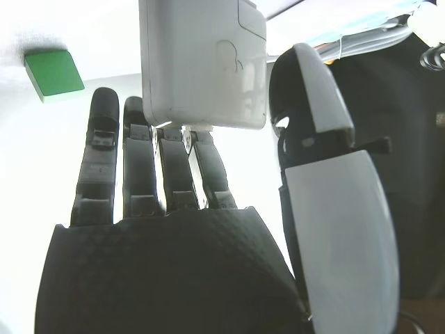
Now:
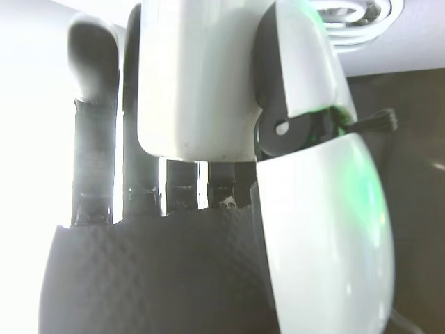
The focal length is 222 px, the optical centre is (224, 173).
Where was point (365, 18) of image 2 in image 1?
[399, 23]
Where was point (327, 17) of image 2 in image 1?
[368, 31]
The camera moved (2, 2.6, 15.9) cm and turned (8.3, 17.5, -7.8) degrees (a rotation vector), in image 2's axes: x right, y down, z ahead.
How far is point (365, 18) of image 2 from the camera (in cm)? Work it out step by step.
Match in image 1: (399, 23)
Lens distortion: too large to triangulate
Depth ≈ 20.8 cm
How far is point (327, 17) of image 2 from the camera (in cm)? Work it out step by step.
Match in image 1: (368, 31)
Lens distortion: too large to triangulate
Depth ≈ 20.7 cm
